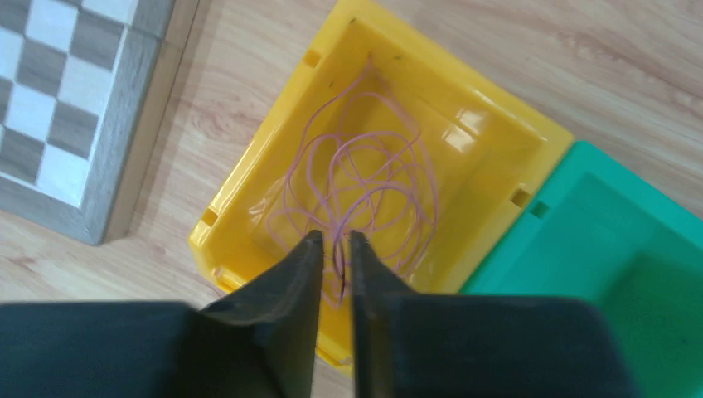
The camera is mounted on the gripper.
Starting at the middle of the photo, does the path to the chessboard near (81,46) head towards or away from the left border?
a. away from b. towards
b.
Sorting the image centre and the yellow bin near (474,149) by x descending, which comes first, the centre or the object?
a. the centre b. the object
b.
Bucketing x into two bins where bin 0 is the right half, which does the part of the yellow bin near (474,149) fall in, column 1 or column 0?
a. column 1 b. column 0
b.
